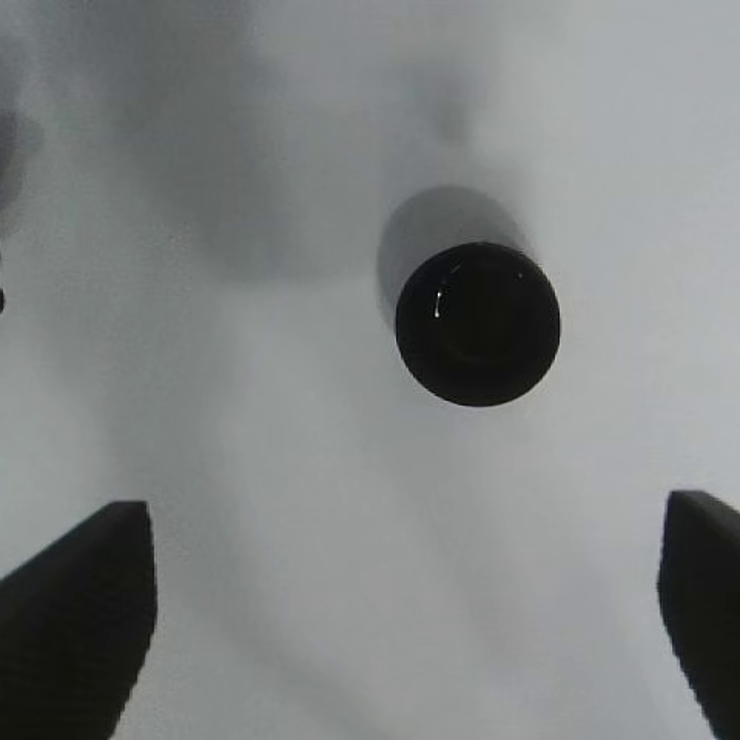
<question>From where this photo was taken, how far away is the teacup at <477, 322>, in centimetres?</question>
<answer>24cm</answer>
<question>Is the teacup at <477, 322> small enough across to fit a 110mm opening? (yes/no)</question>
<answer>Yes</answer>
